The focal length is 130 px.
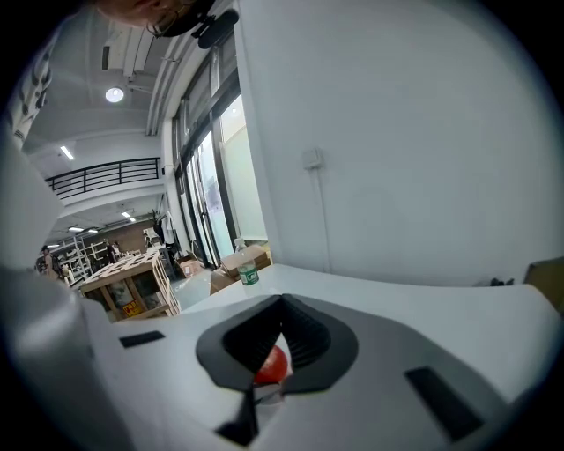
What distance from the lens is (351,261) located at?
0.542 metres

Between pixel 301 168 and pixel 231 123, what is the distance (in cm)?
139.9

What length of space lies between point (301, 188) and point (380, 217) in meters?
0.363

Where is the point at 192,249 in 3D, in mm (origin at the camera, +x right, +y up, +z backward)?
(-2363, -609, -3050)

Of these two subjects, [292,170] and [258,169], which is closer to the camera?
[292,170]

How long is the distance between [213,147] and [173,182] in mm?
2464

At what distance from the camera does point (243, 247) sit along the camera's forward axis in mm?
446

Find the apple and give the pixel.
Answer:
(271, 363)

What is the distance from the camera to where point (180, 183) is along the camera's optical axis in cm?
282.9

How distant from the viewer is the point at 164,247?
7.135ft

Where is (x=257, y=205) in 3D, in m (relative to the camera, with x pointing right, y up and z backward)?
(-0.256, 0.207, -1.306)

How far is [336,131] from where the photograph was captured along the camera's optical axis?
459 mm

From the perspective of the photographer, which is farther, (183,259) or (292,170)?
(183,259)

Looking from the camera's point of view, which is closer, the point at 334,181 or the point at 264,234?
the point at 334,181

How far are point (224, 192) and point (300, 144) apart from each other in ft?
4.159

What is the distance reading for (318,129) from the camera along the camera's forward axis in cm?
49.8

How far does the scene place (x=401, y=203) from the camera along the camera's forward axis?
379mm

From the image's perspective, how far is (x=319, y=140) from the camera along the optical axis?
510 millimetres
